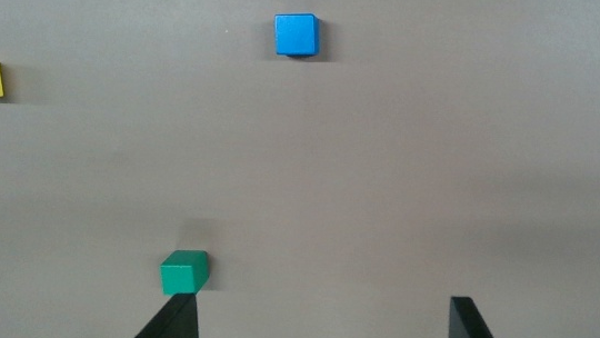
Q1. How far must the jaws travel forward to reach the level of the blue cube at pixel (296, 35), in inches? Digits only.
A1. 15.4

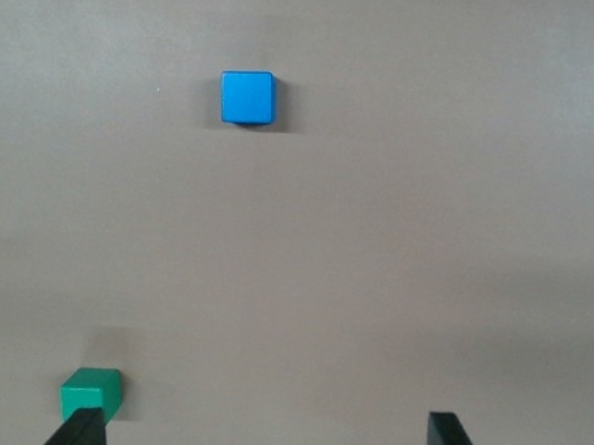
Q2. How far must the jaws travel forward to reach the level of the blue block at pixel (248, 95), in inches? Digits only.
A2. 15.3

